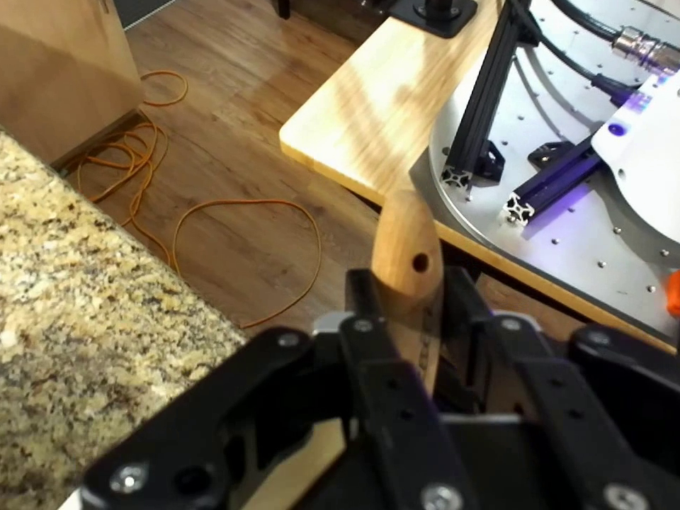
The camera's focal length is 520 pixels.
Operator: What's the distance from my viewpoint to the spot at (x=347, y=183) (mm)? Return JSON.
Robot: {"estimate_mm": 497}
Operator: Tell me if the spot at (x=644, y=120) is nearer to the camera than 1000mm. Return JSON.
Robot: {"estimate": true}
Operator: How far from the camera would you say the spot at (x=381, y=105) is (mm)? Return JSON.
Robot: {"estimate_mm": 535}
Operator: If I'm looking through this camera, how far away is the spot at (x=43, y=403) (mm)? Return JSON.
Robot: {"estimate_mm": 395}
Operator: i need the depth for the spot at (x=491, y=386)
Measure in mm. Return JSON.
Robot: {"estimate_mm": 124}
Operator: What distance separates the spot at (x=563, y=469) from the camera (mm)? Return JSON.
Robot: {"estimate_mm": 79}
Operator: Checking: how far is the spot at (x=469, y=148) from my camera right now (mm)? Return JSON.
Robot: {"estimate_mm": 465}
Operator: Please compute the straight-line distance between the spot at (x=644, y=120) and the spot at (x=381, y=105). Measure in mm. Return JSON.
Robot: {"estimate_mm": 233}
